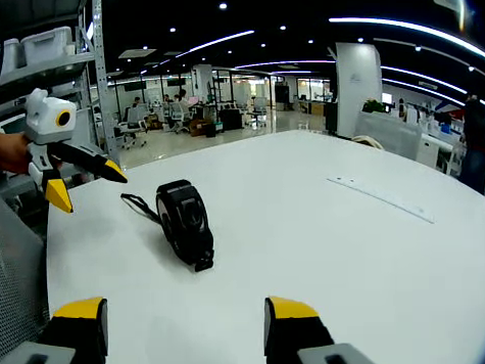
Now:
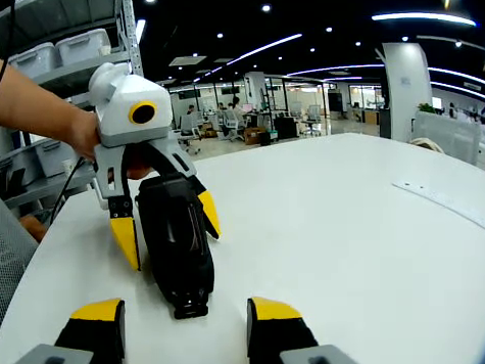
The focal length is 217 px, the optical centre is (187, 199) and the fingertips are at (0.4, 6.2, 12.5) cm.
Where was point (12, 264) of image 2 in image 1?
[25, 261]
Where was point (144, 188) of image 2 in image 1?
[164, 190]
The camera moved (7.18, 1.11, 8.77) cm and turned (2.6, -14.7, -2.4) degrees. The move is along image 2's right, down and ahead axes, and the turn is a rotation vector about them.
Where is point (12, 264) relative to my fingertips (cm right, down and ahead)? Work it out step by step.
Match in image 1: (25, 261)
Lens distortion: too large to triangulate
Depth ≈ 21.8 cm
Right of the camera ≈ -24.3 cm
Down from the camera ≈ 9.1 cm
Offset = (right, down, depth) − fingertips = (-24.3, 9.1, 21.8) − (0.4, 6.2, 12.5) = (-24.7, 2.9, 9.3) cm
Would the fingertips close on that exact spot? no
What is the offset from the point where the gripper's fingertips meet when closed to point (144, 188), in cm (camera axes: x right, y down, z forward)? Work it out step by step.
Match in image 1: (164, 190)
Lens distortion: small
Corrected for the turn = (164, 190) rotated by (-2.6, 14.7, 2.4) degrees = (220, 200)
Shift in x = 220 − 144 = 76 px
Pixels from centre = 220 − 187 = 33 px
Depth = (focal length × move right − pixels from centre × move ahead) ÷ shift = (217 × 7.18 − 33 × 8.77) ÷ 76 = (1558.06 − 289.41) ÷ 76 = 1268.65 ÷ 76 = 16.7 cm
Right of the camera = (x − centre x) × depth ÷ focal length = (144 − 187) × 16.7 ÷ 217 = -3.3 cm
Down from the camera = (y − centre y) × depth ÷ focal length = (188 − 199) × 16.7 ÷ 217 = -0.8 cm
Offset = (right, down, depth) − fingertips = (-3.3, -0.8, 16.7) − (0.4, 6.2, 12.5) = (-3.7, -7.0, 4.2) cm
Would the fingertips close on that exact spot? no
